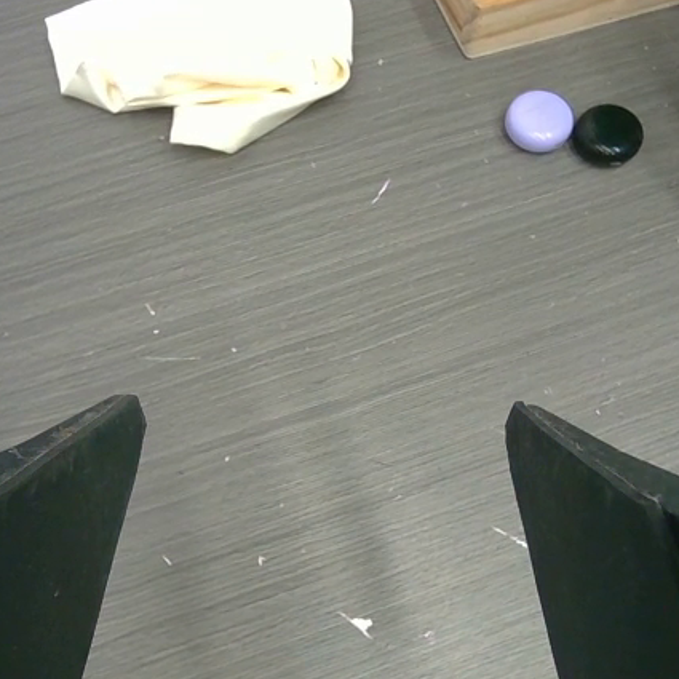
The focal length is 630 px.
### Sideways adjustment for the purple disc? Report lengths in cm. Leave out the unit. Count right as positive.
15.3

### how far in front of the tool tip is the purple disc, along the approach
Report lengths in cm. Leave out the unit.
33.0

